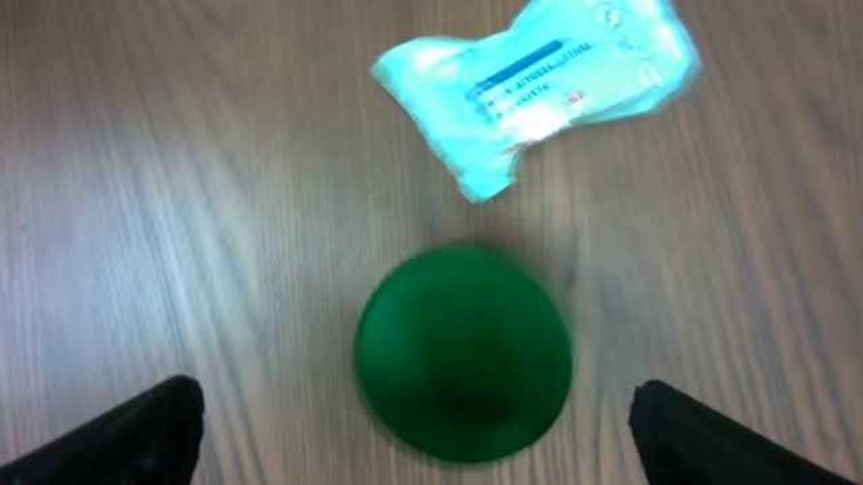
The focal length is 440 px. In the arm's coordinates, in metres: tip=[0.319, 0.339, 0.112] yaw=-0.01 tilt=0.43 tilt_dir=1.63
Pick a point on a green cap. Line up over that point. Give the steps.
Green cap: at (463, 353)
Where the gripper would land: (430, 360)
Offset right in the image ≈ 0.009 m
Offset up in the image ≈ 0.002 m
Image right, in the arm's axes = (cos(yaw), sin(yaw)) = (cos(-0.01), sin(-0.01)) = (1.000, -0.010)
Image up, in the arm's axes = (-sin(yaw), cos(yaw)) = (0.010, 1.000)
Move = offset right × image right + offset up × image up = 0.009 × (1.000, -0.010) + 0.002 × (0.010, 1.000) = (0.009, 0.002) m
New position = tip + move = (0.319, 0.339) + (0.009, 0.002) = (0.328, 0.341) m
Length of the move = √(0.009² + 0.002²) = 0.009 m
Lined up before the move (within 0.02 m)? 0.009 < 0.02, so yes
